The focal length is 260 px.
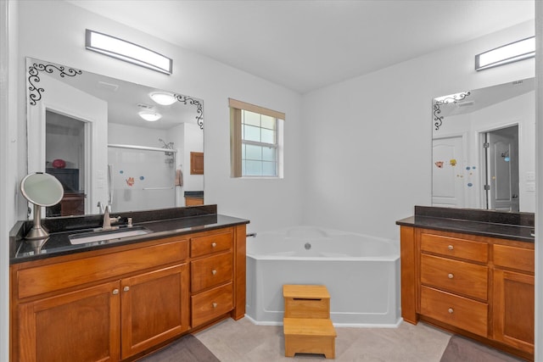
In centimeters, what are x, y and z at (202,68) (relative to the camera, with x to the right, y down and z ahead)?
(-70, -115, 261)

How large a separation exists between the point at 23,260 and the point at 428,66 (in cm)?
347

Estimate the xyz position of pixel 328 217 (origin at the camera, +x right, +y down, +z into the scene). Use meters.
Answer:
(0.77, 0.49, 3.45)

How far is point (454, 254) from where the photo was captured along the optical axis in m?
1.95

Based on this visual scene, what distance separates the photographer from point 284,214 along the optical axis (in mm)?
3486

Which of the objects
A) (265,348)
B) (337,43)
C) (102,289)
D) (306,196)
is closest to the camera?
(102,289)

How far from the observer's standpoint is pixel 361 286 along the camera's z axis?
215 centimetres

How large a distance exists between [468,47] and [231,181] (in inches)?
103

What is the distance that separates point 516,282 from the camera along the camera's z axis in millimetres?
1698

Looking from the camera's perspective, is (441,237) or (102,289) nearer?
(102,289)

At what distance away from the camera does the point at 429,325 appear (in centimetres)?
213

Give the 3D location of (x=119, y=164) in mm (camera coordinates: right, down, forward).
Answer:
(-1236, -131, 2078)

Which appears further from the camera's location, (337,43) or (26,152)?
(337,43)

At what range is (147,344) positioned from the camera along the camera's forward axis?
5.53 ft

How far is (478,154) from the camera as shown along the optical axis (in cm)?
230

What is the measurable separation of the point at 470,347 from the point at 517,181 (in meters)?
1.35

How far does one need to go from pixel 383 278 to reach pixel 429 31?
2.15m

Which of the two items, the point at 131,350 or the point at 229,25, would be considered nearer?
the point at 131,350

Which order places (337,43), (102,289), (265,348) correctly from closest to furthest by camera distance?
1. (102,289)
2. (265,348)
3. (337,43)

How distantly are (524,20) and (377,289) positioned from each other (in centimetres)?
246

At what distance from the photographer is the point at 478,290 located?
1840 millimetres

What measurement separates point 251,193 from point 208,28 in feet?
5.73

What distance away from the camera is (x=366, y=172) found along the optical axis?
10.1 feet
